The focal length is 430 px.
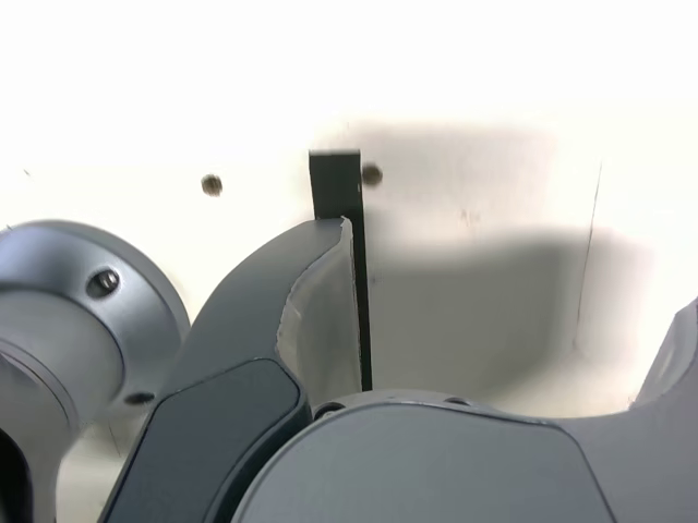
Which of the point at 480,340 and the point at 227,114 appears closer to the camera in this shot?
the point at 227,114

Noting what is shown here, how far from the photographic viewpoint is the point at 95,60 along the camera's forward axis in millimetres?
155

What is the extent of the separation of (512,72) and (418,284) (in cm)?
8.9

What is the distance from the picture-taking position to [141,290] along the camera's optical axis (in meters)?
0.182

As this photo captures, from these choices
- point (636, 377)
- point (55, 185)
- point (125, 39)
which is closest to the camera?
point (125, 39)

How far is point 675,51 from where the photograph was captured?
144 mm

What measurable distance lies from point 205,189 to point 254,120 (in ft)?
0.114

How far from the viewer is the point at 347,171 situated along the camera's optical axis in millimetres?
165

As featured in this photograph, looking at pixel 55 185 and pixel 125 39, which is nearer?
pixel 125 39

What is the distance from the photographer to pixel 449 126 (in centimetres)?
15.8

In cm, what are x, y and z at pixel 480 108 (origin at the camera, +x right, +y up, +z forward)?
(4.9, 5.6, 15.5)

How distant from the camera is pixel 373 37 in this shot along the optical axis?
14.8 cm

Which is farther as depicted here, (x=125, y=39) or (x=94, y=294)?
(x=94, y=294)

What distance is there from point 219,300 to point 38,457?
0.109 metres

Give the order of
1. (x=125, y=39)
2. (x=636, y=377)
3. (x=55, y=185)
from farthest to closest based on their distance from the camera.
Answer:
(x=636, y=377) → (x=55, y=185) → (x=125, y=39)

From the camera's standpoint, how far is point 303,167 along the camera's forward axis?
0.167 meters

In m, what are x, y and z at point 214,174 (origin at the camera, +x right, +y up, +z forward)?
(-0.053, 0.035, 0.170)

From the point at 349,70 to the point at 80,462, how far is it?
0.253m

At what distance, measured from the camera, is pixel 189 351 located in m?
0.078

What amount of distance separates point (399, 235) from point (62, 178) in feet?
0.462

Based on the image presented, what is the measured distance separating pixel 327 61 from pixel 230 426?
0.429ft

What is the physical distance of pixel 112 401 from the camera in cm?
18.9

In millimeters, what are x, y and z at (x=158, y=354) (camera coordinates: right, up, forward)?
(-84, -41, 189)
